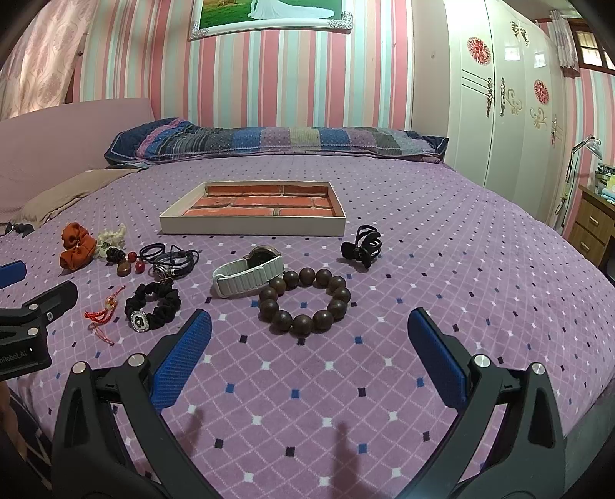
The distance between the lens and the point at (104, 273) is 26.3cm.
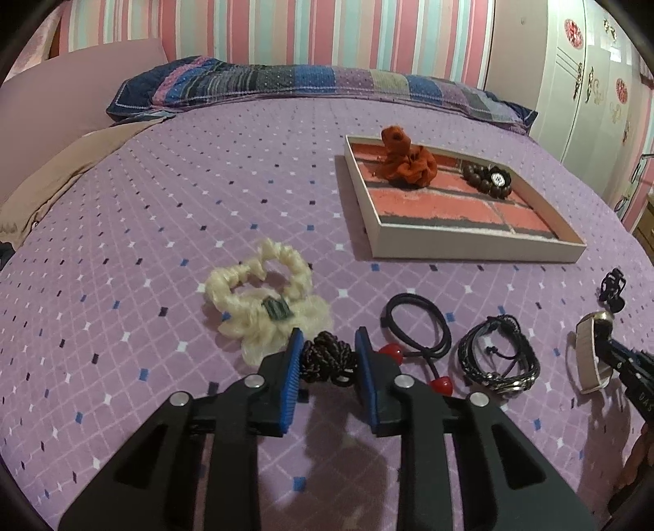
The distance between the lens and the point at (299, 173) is 32.0cm.
